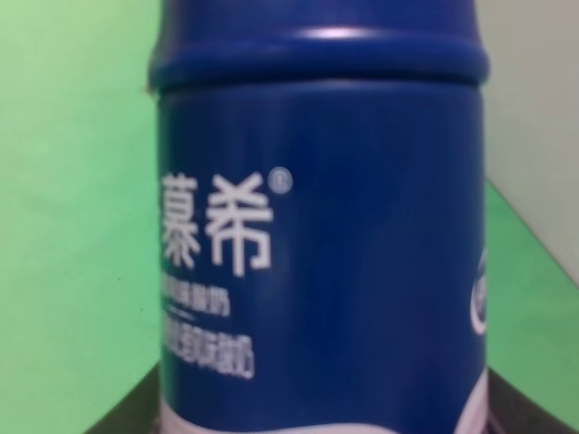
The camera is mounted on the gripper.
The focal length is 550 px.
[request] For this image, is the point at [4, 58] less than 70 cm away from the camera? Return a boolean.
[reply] True
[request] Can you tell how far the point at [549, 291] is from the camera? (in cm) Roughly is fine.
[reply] Approx. 49 cm.
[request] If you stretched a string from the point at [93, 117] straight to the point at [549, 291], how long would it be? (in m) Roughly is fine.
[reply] Approx. 0.42 m.
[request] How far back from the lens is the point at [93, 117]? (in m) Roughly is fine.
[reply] Approx. 0.46 m.
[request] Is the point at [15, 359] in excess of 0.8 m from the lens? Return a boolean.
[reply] False
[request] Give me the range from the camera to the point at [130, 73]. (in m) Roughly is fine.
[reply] Approx. 0.49 m.
